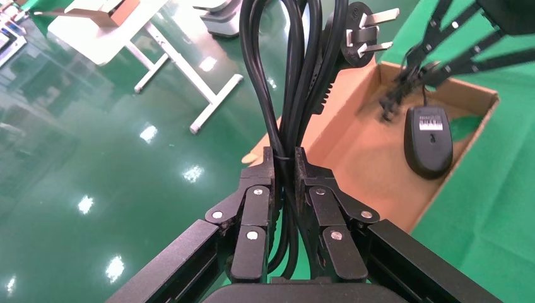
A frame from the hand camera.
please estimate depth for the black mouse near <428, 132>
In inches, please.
15.1 in
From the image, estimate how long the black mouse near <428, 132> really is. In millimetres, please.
104 mm
